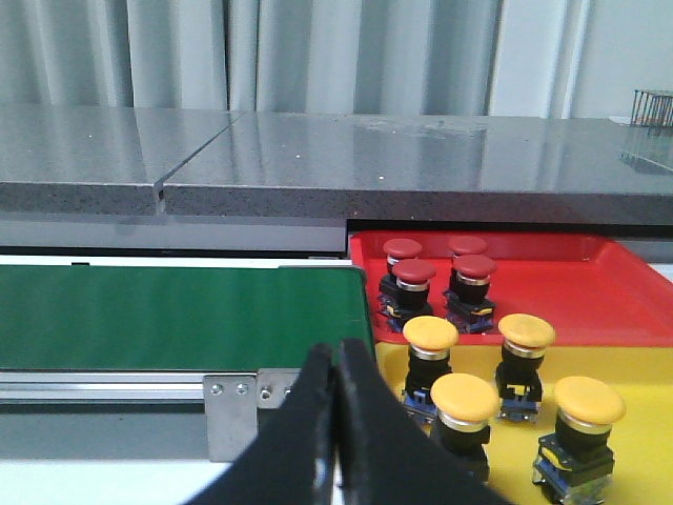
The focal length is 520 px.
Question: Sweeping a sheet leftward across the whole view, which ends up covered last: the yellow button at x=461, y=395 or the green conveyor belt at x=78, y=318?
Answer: The green conveyor belt.

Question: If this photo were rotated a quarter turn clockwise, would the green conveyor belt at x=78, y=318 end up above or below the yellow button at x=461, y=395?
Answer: Above.

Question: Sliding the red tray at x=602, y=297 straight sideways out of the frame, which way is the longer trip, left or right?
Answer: Left.

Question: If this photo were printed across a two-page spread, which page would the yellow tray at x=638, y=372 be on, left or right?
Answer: Right.

